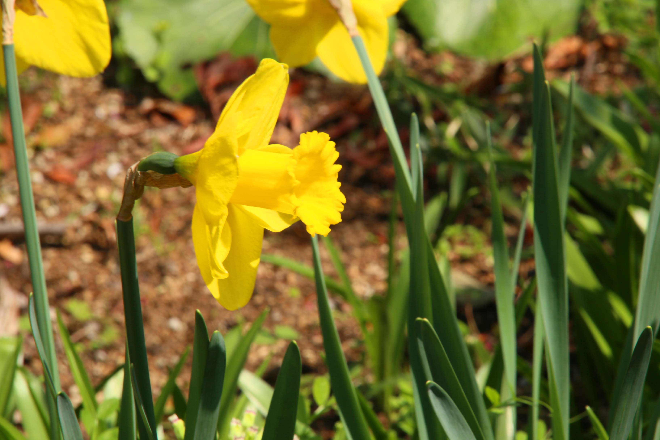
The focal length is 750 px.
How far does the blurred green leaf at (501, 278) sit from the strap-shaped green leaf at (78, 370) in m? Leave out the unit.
0.211
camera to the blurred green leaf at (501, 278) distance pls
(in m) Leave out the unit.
0.341
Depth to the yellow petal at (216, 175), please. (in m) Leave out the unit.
0.225
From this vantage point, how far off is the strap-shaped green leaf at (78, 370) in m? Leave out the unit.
0.373
